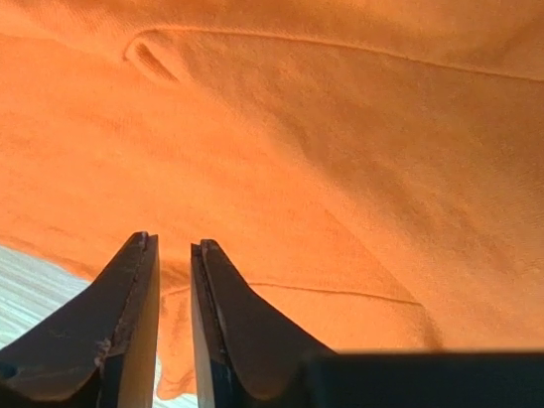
**In terms of distance from the camera, does the spot at [410, 105] exceed the spot at [113, 133]? True or false?**
false

**what depth is the spot at [357, 63] at
(Unit: centimetres)**
17.4

**Let me know the depth of the spot at [530, 225]. (Unit: centimetres)**
17.3

**Which one is closer up, the spot at [44, 284] or the spot at [183, 219]?**
spot at [183, 219]

**What is the depth value of the spot at [118, 45] in centimetres?**
20.3

**So how far is the spot at [183, 219] from the spot at [530, 225] in centimetres?**
12.3

**How far would I have to move to get from the spot at [44, 284] to the spot at [357, 63] in a straight line in centimetres?**
20.7

